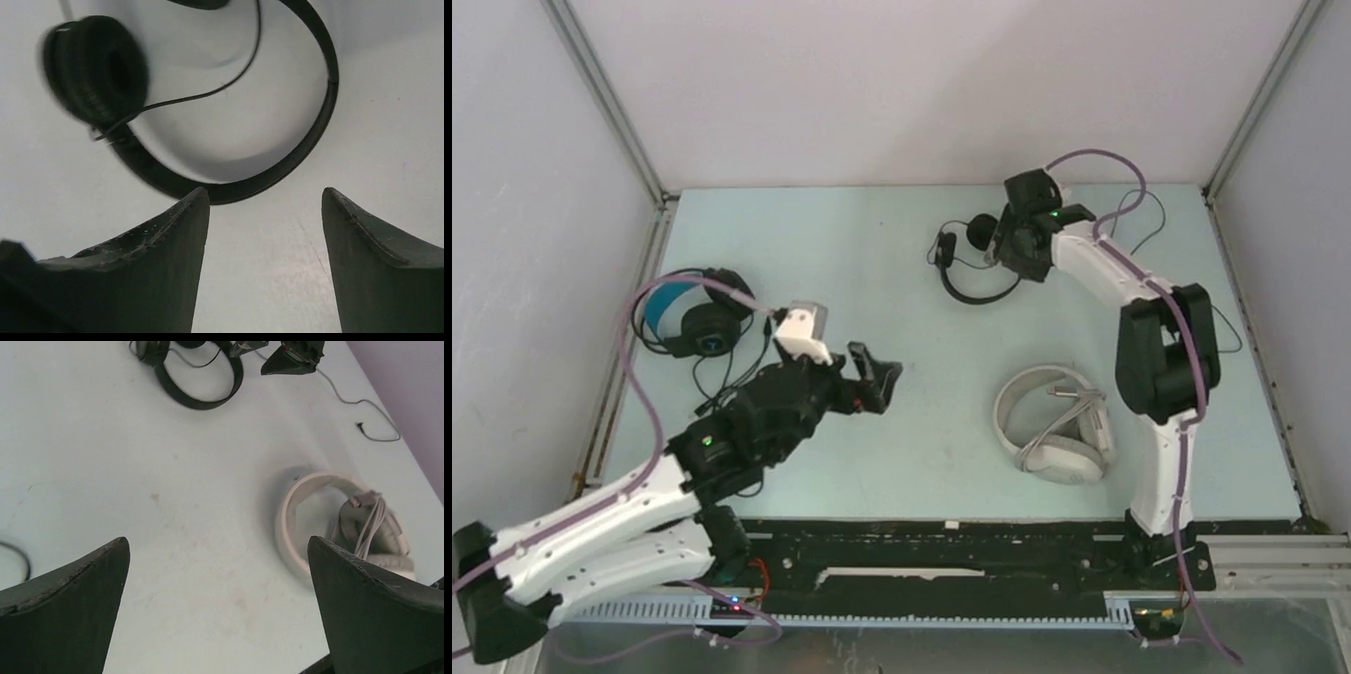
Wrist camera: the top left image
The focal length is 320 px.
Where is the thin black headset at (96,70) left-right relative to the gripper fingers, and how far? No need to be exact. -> For the thin black headset at (96,70): 100 millimeters left.
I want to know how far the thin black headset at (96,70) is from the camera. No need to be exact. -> The thin black headset at (96,70) sits about 186 millimeters away.
